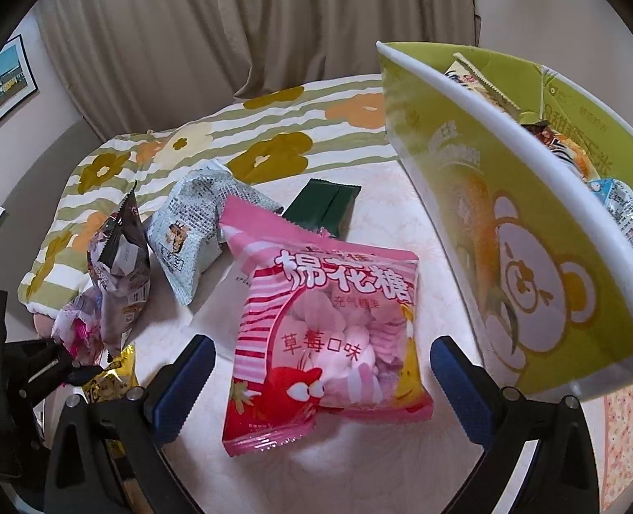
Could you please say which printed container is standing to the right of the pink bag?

A green one with a cartoon bear.

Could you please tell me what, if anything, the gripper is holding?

Nothing; its jaws are open.

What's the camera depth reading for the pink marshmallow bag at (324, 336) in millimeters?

approx. 92 mm

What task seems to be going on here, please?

Probably sorting snacks into a container.

